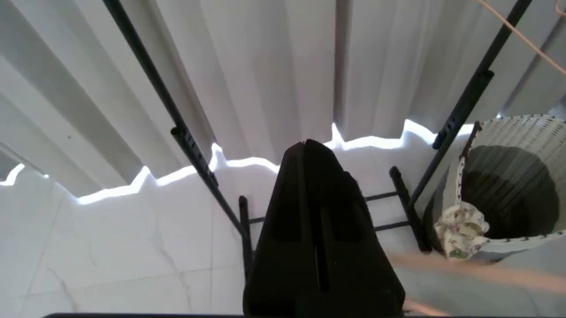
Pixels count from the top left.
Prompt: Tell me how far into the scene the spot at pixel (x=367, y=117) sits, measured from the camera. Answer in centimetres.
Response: Approximately 116.9 cm

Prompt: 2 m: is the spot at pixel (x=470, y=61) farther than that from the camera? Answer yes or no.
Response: No

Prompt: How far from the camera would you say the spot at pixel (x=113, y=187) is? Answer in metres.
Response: Approximately 1.313 m

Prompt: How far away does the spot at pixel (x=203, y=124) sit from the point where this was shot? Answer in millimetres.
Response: Approximately 1186 mm

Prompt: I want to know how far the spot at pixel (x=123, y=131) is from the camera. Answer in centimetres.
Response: Approximately 106.3 cm

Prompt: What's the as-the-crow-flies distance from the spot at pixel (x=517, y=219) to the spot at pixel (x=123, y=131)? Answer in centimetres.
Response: Approximately 152.0 cm

